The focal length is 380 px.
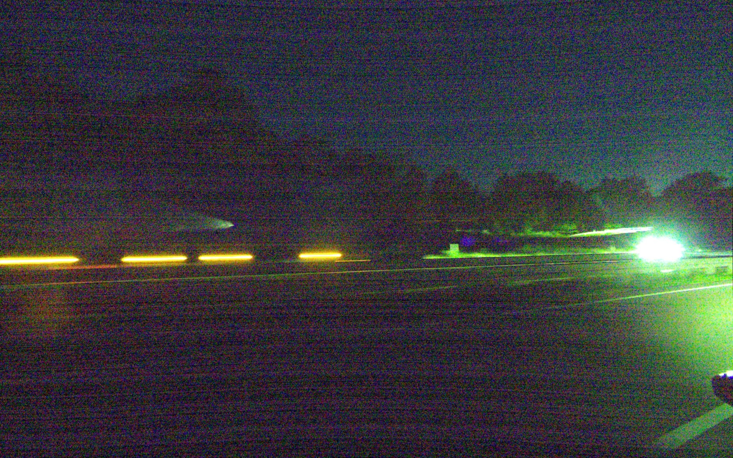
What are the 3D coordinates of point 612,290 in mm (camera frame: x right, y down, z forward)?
(6347, 1475, 9788)

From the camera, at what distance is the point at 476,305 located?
24.6 ft

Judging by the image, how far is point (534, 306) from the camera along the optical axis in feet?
25.0

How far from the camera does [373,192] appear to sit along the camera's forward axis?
1603 centimetres

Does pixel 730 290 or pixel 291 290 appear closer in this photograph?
pixel 291 290

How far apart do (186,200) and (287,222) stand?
3.51m

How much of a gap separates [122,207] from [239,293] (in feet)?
27.5

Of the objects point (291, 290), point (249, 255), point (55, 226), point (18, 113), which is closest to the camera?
point (291, 290)

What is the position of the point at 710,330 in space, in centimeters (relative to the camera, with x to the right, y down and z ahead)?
(547, 152, 603)

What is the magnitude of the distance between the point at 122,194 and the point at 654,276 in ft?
56.3

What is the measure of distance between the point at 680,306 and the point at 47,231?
1605 centimetres

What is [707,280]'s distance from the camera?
40.4 ft

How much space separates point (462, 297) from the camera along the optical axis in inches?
341

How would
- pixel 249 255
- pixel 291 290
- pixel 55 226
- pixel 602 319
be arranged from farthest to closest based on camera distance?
pixel 249 255
pixel 55 226
pixel 602 319
pixel 291 290

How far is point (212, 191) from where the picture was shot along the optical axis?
42.1 ft

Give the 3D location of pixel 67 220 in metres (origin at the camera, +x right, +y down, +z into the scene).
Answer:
(-8.75, -0.32, 10.88)

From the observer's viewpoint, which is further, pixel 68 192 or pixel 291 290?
pixel 68 192

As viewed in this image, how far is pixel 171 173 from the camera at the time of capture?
40.1 feet

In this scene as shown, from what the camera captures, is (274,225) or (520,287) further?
(274,225)

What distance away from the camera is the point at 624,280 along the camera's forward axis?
1174 cm

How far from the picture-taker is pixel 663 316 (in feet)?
23.2

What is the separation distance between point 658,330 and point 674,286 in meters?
6.50

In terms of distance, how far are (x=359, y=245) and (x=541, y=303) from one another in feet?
28.5
